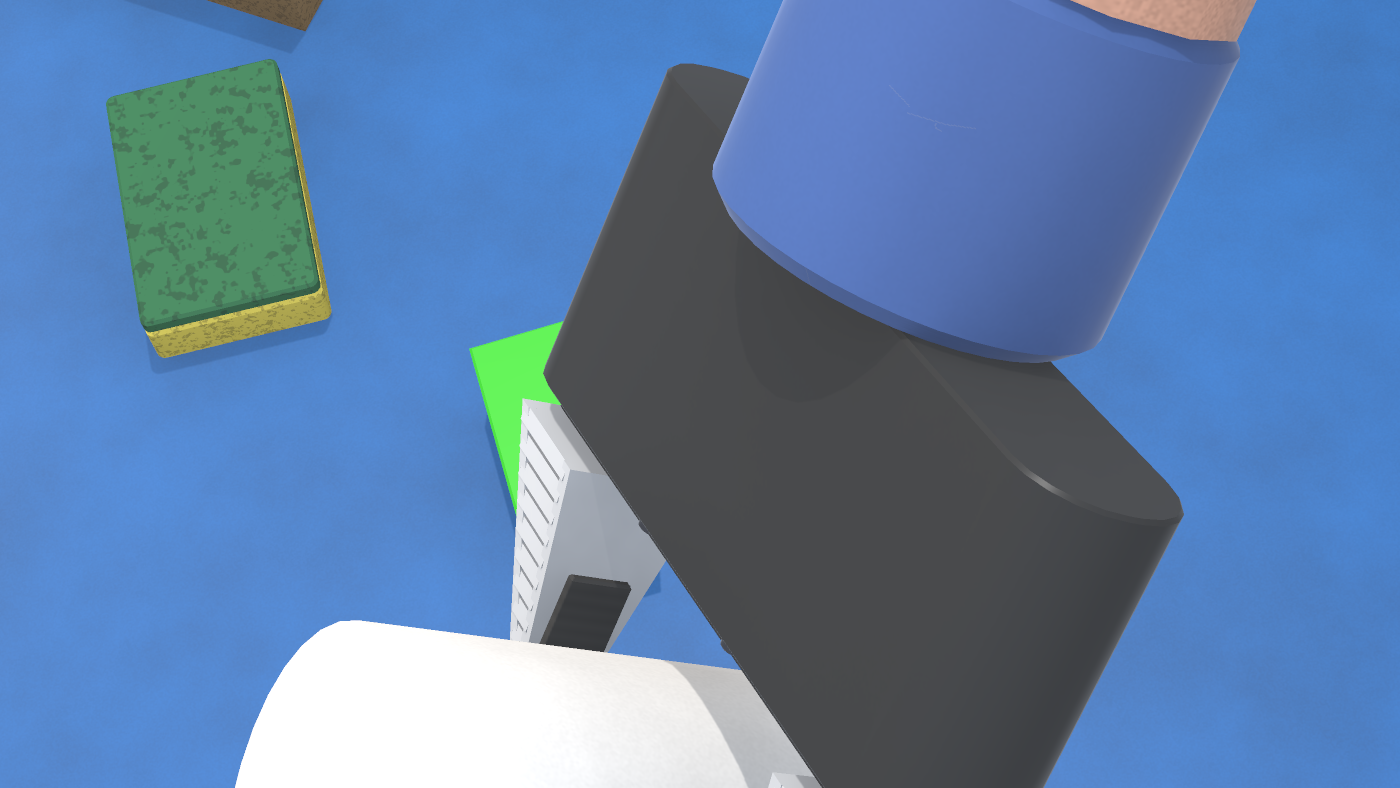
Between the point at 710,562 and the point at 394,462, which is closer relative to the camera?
the point at 710,562

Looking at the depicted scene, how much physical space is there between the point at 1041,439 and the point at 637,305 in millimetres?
101

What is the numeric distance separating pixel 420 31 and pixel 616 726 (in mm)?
584

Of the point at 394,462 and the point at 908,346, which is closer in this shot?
the point at 908,346

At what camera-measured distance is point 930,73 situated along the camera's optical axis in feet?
1.33

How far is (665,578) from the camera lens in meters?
0.91

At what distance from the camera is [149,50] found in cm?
101.7

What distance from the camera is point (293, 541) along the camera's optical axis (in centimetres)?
92.9

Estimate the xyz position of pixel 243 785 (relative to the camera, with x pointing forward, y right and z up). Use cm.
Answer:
(49.5, -7.5, -6.5)

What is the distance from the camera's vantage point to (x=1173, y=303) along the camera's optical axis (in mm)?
939

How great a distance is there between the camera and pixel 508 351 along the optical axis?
2.977 ft

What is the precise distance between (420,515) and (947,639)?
1.782ft

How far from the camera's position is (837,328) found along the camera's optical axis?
17.04 inches

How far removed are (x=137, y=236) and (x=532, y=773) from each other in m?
0.54

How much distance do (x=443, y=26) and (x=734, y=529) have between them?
0.59 m

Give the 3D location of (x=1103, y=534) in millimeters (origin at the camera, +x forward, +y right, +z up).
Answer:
(389, 53, -18)

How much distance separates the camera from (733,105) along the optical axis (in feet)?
1.60

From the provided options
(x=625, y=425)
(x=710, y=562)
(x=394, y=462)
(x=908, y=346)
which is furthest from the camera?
(x=394, y=462)

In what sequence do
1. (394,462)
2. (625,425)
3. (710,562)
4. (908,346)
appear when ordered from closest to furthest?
(908,346) < (710,562) < (625,425) < (394,462)

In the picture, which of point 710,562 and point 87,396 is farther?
point 87,396

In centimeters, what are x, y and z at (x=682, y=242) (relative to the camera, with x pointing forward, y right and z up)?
(47.5, -0.3, 2.4)

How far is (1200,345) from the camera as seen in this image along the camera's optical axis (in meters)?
0.93

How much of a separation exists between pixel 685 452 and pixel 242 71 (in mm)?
548
